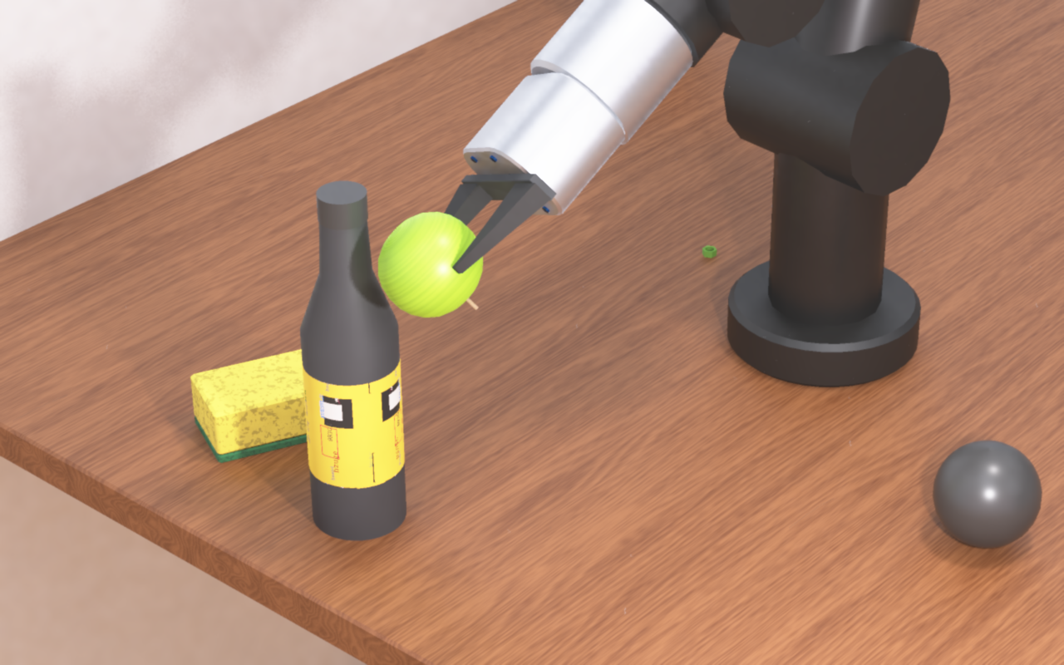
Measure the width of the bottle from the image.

~0.2 feet

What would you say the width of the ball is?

~0.2 feet

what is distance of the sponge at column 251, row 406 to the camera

~5.2 feet

